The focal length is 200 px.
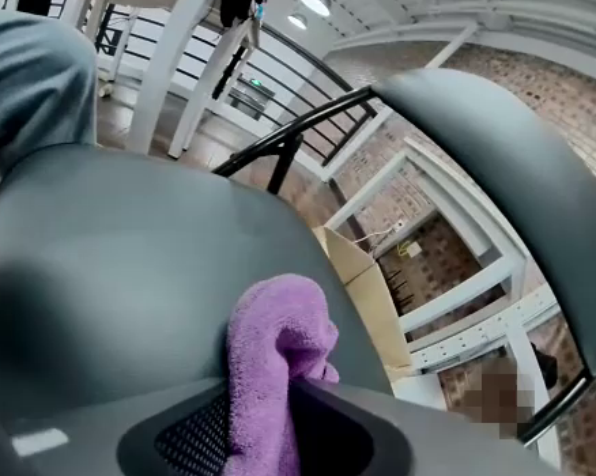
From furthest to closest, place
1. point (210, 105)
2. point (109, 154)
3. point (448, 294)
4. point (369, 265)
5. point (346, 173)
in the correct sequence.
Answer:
point (346, 173)
point (210, 105)
point (369, 265)
point (448, 294)
point (109, 154)

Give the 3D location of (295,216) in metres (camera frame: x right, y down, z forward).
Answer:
(-0.003, -0.033, 0.326)

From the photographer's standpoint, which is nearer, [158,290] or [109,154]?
[158,290]

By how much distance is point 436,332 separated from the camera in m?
0.972

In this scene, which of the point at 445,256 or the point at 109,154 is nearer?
the point at 109,154

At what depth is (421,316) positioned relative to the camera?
0.641 metres

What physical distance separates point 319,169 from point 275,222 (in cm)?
238.6

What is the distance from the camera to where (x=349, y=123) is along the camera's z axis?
2282 millimetres

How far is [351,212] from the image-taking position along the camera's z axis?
124.0cm

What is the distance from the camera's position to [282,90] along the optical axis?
2010 millimetres

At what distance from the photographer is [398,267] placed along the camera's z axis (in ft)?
4.567

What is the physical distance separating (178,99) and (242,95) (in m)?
0.652

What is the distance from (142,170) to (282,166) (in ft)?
0.695

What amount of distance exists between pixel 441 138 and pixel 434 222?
1.327m

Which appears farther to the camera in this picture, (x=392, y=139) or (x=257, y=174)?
(x=392, y=139)

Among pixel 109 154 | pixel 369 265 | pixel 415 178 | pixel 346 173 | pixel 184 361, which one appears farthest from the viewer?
pixel 346 173

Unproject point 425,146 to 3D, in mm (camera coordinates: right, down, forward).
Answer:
(1090, -811, 1635)

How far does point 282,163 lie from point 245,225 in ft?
0.523

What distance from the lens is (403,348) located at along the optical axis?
0.527 m

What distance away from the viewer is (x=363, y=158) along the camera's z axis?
224.7 cm

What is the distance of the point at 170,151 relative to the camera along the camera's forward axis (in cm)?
89.0

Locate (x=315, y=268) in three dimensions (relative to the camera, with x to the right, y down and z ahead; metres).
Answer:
(0.021, 0.037, 0.247)

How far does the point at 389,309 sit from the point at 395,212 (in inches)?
46.94
